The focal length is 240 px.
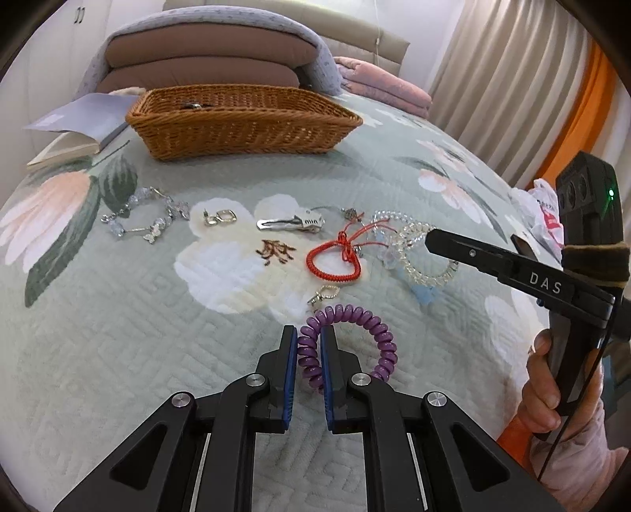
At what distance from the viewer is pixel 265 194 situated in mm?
216

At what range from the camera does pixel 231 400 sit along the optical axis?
67mm

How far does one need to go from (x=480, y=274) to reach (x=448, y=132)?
2.086 metres

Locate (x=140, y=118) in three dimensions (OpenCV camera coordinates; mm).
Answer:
(-155, -139, 149)

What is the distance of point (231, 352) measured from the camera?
12.2cm

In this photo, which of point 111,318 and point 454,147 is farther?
point 454,147

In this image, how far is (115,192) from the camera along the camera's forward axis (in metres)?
0.170

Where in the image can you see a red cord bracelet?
(335, 260)

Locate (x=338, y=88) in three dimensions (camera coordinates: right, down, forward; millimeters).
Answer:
(99, -643, 681)

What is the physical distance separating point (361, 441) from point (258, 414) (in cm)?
7.7

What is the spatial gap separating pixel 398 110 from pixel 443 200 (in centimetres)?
119.3

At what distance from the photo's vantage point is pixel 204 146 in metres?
0.221

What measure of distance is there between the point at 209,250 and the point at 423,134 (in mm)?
909

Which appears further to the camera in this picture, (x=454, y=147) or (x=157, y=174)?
(x=454, y=147)

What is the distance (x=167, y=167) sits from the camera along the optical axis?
21.0 cm

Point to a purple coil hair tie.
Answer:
(375, 327)

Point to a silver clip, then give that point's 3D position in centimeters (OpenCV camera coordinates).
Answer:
(292, 223), at (-1.5, -3.8, 19.6)

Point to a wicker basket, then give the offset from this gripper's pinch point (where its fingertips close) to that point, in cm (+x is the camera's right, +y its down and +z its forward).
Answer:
(245, 130), offset (-7.0, -18.3, 9.2)

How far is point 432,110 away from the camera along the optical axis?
1712 mm

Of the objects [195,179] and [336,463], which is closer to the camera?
[336,463]

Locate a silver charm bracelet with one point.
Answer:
[138,219]

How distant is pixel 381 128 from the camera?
1.835 feet

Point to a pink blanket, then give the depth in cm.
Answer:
[387,96], 111.8 cm
